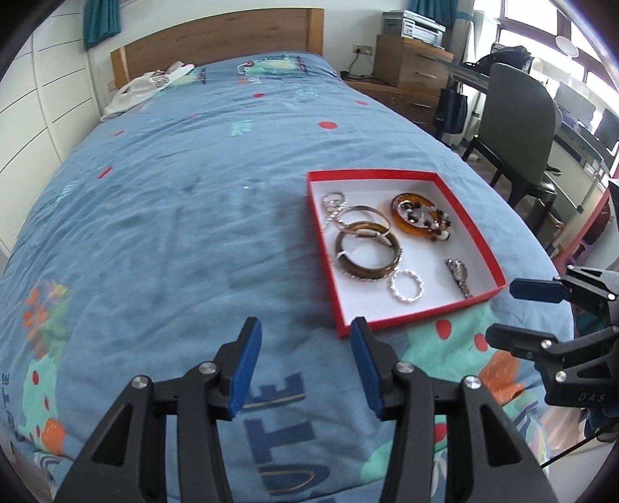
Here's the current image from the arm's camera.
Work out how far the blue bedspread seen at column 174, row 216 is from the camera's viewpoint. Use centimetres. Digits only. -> 28.7
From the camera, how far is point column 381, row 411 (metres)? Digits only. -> 0.063
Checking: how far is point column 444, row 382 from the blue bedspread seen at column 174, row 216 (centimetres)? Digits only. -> 33.7
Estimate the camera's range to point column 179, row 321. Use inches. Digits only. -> 8.2
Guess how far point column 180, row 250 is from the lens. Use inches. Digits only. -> 10.0
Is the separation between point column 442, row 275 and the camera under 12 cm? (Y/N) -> N
